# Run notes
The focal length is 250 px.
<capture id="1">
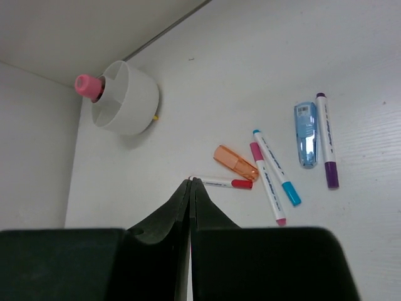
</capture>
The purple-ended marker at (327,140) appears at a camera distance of 305mm.
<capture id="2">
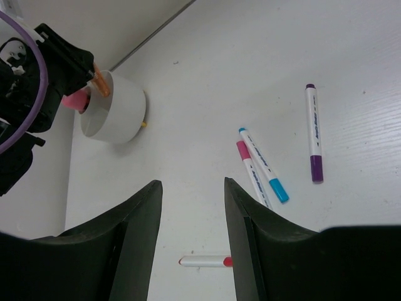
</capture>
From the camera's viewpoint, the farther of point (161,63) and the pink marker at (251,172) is point (161,63).
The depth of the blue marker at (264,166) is 336mm.
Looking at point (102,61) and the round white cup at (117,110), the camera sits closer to the round white cup at (117,110).
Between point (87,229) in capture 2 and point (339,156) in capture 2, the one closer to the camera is point (87,229) in capture 2.
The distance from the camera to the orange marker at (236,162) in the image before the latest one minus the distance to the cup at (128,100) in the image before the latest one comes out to -102mm.
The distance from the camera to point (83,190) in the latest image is 705mm.
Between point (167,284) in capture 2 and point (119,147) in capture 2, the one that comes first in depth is point (167,284) in capture 2.
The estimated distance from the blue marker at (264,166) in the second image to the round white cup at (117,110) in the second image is 310mm.
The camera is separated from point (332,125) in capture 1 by 311mm.
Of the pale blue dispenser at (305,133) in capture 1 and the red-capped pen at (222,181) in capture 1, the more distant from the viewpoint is the red-capped pen.
